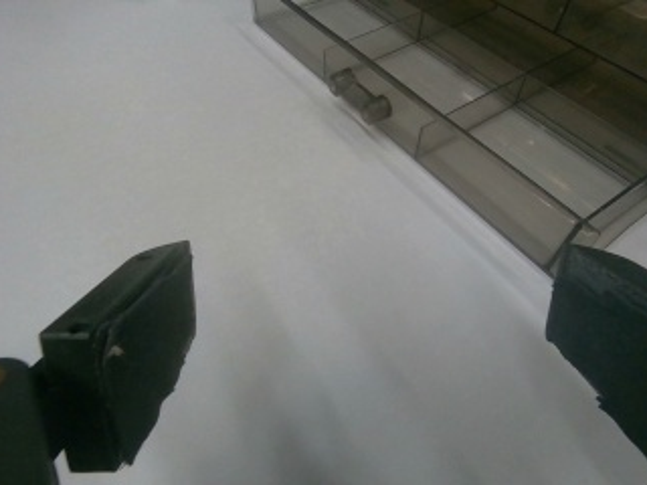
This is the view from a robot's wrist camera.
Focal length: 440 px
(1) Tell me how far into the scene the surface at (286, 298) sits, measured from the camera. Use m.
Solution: The camera is 0.154 metres from the surface at (286, 298).
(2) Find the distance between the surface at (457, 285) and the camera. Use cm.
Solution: Roughly 15.7 centimetres from the viewpoint.
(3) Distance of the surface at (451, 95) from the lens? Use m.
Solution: Somewhere near 0.224 metres.
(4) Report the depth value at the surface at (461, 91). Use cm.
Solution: That's 22.6 centimetres.
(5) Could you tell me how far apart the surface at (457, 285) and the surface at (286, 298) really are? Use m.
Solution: Roughly 0.061 metres.
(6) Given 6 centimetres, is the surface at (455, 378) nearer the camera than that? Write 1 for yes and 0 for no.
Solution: 0
